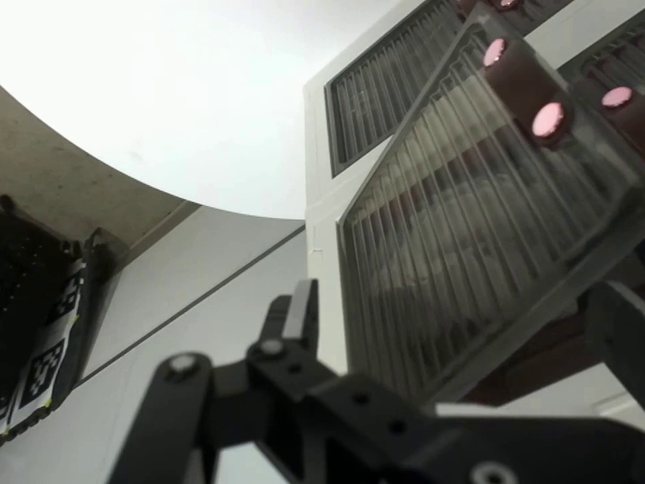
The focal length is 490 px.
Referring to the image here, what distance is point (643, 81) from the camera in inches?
11.43

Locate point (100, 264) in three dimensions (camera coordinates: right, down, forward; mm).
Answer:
(-798, 81, 1846)

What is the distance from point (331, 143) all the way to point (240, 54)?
0.222 metres

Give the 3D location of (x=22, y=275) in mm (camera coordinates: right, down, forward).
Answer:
(-976, 111, 1690)

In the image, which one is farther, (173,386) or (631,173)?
(631,173)

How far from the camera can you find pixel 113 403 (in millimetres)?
1233

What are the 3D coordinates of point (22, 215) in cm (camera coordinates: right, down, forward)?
(-106.5, -9.5, 184.3)

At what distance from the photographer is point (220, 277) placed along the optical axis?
4.127ft

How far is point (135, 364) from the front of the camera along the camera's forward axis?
1282mm

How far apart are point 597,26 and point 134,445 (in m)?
0.373

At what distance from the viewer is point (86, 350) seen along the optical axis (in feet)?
5.200

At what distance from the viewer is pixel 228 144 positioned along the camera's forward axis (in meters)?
0.736

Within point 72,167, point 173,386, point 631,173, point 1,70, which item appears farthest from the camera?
point 72,167

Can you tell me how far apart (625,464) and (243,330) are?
3.244 feet

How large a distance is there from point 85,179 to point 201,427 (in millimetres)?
1841

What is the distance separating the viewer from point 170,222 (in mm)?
1797

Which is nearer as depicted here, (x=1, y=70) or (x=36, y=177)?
(x=1, y=70)

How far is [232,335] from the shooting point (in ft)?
3.439

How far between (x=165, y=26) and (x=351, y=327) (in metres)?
0.476

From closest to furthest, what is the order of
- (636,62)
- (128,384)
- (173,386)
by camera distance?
(173,386) → (636,62) → (128,384)

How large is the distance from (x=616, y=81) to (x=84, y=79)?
623mm

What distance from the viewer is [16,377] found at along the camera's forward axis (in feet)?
5.013

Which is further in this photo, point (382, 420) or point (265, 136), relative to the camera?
point (265, 136)
